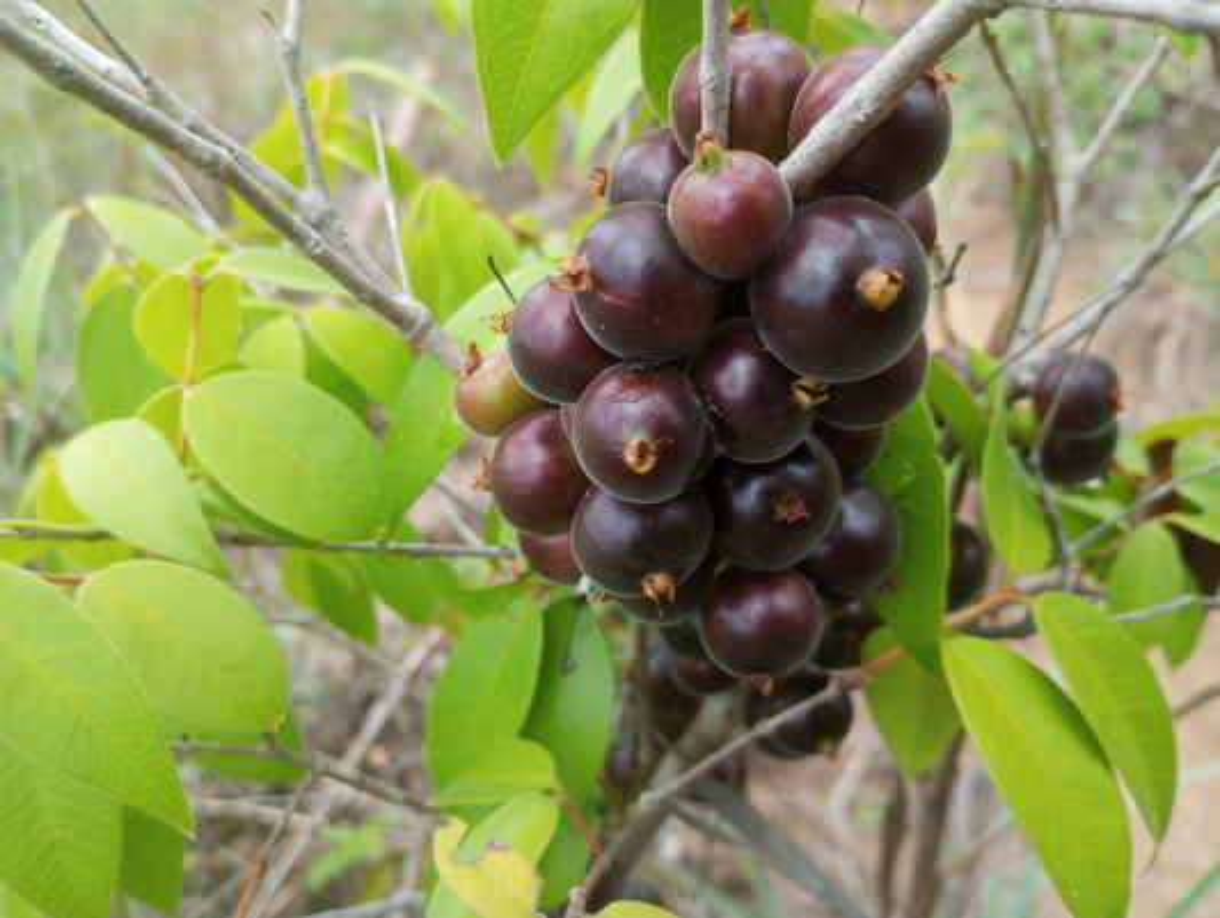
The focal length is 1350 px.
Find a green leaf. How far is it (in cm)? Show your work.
Position in the image: (919, 534)
Endpoints: (912, 406), (930, 671)
Size in the image = sqrt((930 - 912)**2 + (671 - 406)**2) = 266 px
Physical size ~ 3.8 cm
Distance = focal length * physical size / size in the image = 1350 * 3.8 / 266 = 19.3 cm
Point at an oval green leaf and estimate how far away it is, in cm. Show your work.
Position in the image: (1115, 699)
Endpoints: (1060, 594), (1168, 827)
Size in the image = sqrt((1168 - 1060)**2 + (827 - 594)**2) = 257 px
Physical size ~ 3.6 cm
Distance = focal length * physical size / size in the image = 1350 * 3.6 / 257 = 18.9 cm
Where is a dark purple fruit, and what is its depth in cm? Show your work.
Position in the image: (843, 291)
Endpoints: (797, 372), (889, 209)
Size in the image = sqrt((889 - 797)**2 + (372 - 209)**2) = 187 px
Physical size ~ 2.0 cm
Distance = focal length * physical size / size in the image = 1350 * 2.0 / 187 = 14.4 cm
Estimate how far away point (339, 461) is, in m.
0.19
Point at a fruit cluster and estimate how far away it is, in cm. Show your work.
Position in the image: (726, 376)
Endpoints: (685, 719), (795, 46)
Size in the image = sqrt((795 - 685)**2 + (719 - 46)**2) = 682 px
Physical size ~ 8.1 cm
Distance = focal length * physical size / size in the image = 1350 * 8.1 / 682 = 16.0 cm
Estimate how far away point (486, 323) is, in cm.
19.7
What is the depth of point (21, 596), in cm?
16.0
